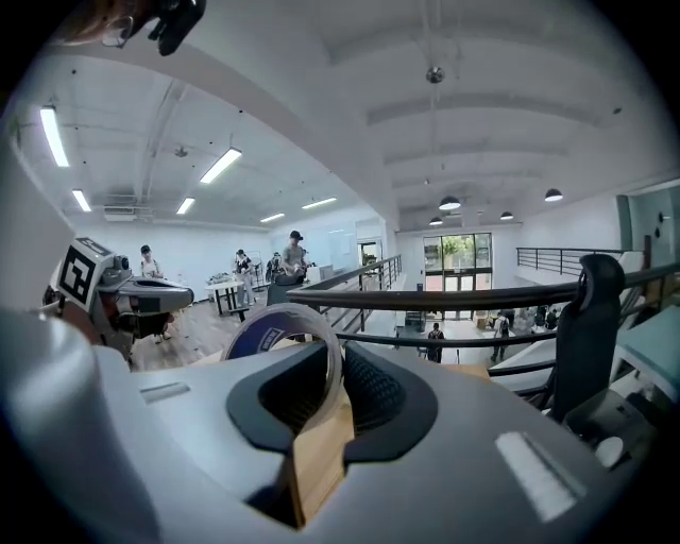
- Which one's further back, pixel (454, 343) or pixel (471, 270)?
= pixel (471, 270)
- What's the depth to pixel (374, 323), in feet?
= 8.2
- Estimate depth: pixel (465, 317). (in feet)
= 21.0
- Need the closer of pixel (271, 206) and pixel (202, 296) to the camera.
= pixel (202, 296)
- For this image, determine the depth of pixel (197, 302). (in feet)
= 15.0
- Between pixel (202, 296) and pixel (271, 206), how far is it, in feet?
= 14.6
